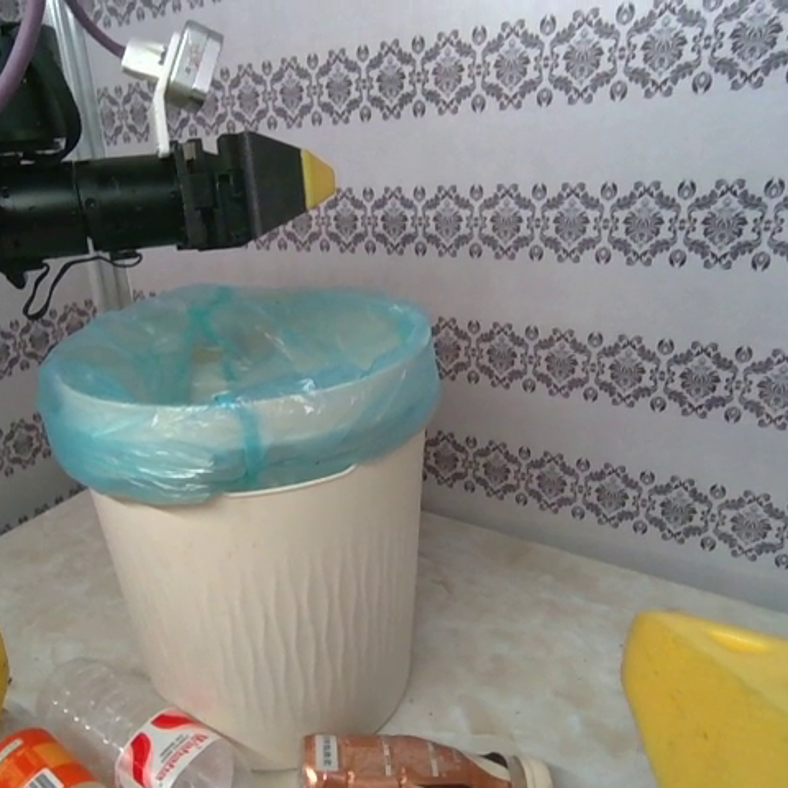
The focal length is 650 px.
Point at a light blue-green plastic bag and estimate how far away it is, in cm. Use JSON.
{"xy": [191, 352], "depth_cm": 54.9}
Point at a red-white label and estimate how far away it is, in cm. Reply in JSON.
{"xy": [163, 747], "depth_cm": 42.2}
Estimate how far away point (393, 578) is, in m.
0.45
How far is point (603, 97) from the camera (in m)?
0.54
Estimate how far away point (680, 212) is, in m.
0.53
